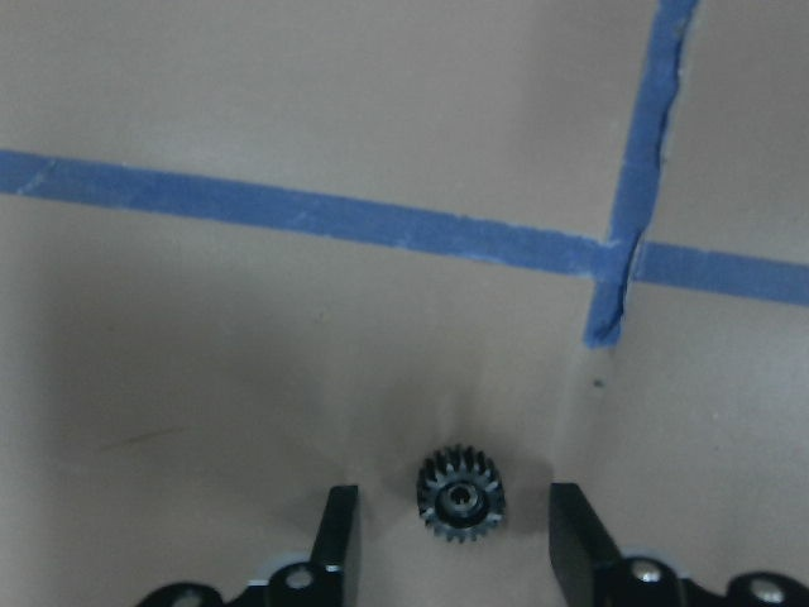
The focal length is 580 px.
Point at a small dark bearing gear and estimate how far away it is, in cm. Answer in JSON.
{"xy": [462, 498], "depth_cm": 15.0}
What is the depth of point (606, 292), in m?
0.144
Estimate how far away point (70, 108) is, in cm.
13.4
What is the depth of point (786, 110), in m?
0.136
